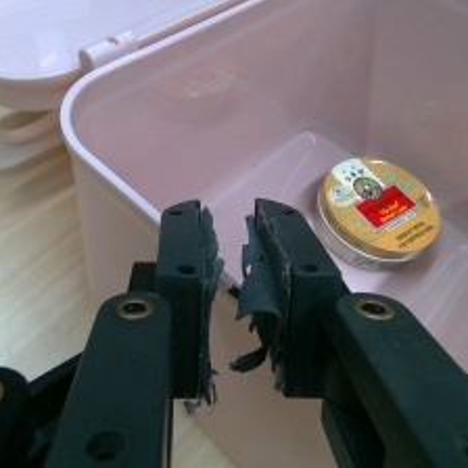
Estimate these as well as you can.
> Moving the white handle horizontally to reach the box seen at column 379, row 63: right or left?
Right.
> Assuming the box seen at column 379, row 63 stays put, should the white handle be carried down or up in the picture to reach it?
Up.
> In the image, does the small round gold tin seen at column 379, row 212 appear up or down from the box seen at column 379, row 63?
Down.
